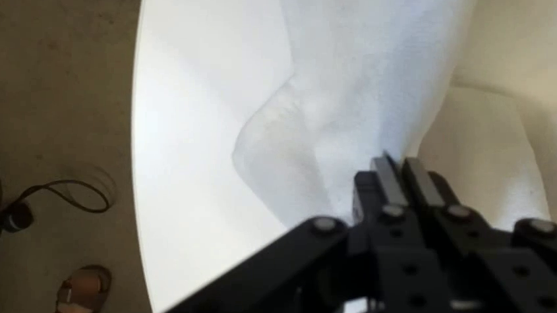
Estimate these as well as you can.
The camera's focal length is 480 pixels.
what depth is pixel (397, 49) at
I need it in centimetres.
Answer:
17.2cm.
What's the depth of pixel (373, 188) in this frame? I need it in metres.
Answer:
0.154m.
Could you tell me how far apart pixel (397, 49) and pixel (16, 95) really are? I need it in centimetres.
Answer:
120.9cm.
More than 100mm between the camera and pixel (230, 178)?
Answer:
Yes.
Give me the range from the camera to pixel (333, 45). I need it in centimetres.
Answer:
19.7cm.
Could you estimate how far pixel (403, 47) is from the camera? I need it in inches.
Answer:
6.7in.
